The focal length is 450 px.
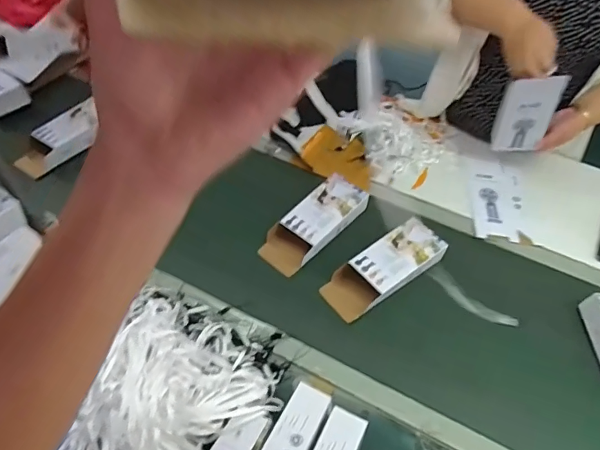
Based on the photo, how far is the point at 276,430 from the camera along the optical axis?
24.98 inches

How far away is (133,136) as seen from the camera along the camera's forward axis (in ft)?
0.67

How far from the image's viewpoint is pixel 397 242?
0.88 metres

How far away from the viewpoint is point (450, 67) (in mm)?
1064

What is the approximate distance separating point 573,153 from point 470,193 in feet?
1.11

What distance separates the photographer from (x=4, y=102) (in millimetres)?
1182

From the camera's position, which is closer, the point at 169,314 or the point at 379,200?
the point at 169,314

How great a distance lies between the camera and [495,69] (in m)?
1.01

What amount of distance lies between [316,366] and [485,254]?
45.8 cm

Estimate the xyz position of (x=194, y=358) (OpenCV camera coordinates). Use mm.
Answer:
(-173, 218, 740)

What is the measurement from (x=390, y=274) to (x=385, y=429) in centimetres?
26.7

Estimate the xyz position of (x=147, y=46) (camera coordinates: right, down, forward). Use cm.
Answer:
(-6.3, -7.5, 18.9)

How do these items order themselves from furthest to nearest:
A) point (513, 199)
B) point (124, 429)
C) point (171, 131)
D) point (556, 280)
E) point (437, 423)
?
1. point (513, 199)
2. point (556, 280)
3. point (437, 423)
4. point (124, 429)
5. point (171, 131)

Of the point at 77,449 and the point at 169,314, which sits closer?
the point at 77,449

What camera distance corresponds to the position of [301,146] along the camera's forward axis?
1.10 meters

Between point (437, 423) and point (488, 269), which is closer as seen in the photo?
point (437, 423)

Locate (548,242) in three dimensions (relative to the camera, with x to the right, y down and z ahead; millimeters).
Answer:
(524, 37, 929)

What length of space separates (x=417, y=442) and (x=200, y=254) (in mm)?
528

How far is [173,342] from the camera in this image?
0.71 meters

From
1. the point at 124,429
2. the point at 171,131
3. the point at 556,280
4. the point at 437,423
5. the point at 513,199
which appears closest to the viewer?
the point at 171,131

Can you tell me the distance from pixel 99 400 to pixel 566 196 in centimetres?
103.2

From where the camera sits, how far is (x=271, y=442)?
62.4 cm

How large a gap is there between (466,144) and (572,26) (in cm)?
32.9
